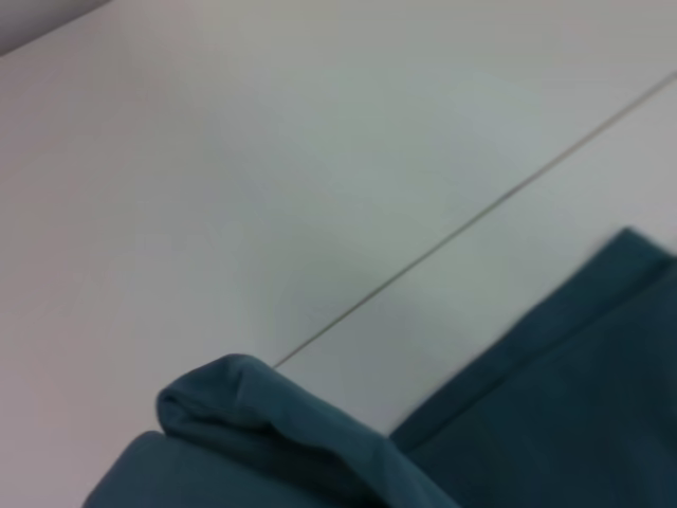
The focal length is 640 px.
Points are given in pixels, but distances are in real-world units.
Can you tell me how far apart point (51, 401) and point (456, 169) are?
1.191 ft

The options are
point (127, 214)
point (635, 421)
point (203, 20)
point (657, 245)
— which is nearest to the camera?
point (635, 421)

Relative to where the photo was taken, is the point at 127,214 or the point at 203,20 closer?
the point at 127,214

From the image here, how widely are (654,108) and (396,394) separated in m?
0.340

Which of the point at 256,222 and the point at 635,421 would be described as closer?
the point at 635,421

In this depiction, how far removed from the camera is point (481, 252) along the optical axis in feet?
1.601

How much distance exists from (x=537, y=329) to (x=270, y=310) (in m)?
0.192

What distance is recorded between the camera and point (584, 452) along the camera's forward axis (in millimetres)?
385

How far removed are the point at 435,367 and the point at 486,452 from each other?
0.065 m

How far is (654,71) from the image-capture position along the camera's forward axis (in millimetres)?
580

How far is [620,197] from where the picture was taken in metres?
0.498

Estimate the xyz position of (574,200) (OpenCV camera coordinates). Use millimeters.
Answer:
(189, -45, 504)

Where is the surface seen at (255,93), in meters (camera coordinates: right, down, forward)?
(-0.076, -0.166, 0.651)

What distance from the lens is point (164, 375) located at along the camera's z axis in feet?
1.531

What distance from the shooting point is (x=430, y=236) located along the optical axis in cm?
50.5

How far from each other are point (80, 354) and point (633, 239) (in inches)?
16.37

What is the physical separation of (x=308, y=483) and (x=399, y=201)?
0.244 m

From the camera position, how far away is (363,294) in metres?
0.481

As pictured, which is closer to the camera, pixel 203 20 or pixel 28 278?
pixel 28 278

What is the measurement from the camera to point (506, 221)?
50.2 centimetres

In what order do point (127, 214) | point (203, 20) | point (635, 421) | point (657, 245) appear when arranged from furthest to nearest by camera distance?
point (203, 20)
point (127, 214)
point (657, 245)
point (635, 421)

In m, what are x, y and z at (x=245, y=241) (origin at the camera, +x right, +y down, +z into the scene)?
(-0.071, -0.014, 0.532)

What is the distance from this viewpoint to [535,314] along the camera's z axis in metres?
0.446
